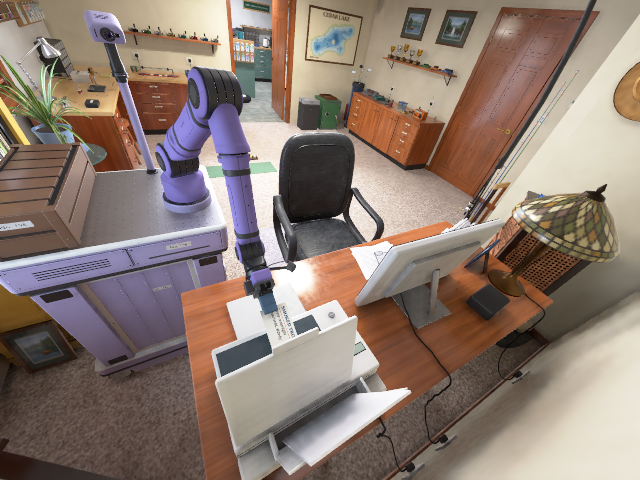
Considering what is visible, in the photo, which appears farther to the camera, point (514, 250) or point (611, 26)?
point (611, 26)

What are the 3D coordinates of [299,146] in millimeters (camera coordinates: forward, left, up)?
(1405, 119, 541)

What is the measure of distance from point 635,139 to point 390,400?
1979mm

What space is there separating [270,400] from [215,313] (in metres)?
0.468

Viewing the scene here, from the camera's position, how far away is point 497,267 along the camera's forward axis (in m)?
1.310

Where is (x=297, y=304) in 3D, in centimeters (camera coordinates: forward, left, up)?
(94.8, 8.8, -25.2)

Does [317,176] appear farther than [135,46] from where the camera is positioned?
No

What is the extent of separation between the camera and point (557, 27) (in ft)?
8.336

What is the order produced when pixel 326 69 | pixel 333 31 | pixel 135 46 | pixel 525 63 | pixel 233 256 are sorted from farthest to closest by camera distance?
pixel 326 69 → pixel 333 31 → pixel 135 46 → pixel 525 63 → pixel 233 256

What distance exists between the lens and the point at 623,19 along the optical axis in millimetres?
2185

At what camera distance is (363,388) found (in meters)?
0.658

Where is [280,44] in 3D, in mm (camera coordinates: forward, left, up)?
(4527, 737, 3645)

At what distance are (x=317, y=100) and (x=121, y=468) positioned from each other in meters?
5.225

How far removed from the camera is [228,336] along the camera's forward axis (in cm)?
82.9

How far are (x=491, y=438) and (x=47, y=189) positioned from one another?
1579mm

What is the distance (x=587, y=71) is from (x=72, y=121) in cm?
491.4

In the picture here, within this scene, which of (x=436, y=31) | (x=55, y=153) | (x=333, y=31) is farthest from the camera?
(x=333, y=31)

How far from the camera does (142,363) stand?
1322mm

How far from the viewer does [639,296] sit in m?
1.221

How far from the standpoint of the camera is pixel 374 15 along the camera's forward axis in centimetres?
454.5

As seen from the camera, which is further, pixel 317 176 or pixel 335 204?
pixel 335 204

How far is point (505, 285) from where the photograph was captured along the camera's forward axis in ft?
3.871

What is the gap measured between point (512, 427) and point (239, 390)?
0.773m
